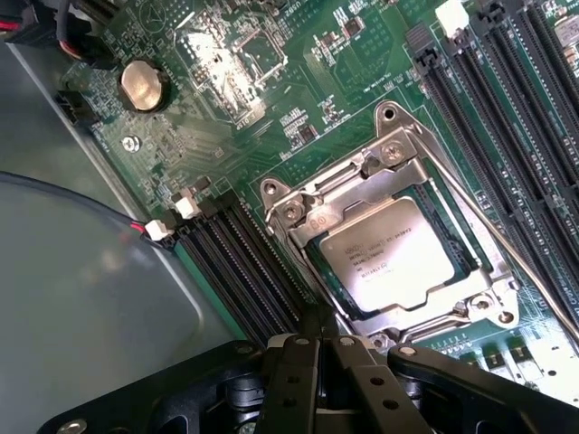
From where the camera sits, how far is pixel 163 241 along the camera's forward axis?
162mm

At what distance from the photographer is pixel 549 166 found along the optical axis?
0.121 meters

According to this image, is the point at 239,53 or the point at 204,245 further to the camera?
the point at 204,245

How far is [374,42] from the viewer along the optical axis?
0.415ft

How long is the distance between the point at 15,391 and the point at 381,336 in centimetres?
13.2

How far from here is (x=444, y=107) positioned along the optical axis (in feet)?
0.411

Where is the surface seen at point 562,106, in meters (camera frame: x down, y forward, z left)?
(-0.038, 0.116, -0.090)

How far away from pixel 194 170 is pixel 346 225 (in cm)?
7.3

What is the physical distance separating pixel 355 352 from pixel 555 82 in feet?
0.353

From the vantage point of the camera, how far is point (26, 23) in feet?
0.407

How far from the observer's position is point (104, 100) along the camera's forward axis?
0.164m

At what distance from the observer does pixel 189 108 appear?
15.4 centimetres

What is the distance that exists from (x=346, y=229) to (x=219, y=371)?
0.074m

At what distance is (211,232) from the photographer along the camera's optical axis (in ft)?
0.541

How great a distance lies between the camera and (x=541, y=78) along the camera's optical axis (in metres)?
0.115

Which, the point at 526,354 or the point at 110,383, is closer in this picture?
the point at 110,383

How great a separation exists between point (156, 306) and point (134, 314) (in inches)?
0.49

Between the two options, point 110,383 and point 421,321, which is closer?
point 110,383

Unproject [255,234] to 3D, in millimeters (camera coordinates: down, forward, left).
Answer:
(6, 162, 15)

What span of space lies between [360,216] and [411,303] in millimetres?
43

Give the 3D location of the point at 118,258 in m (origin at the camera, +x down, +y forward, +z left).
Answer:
(0.016, 0.154, 0.074)
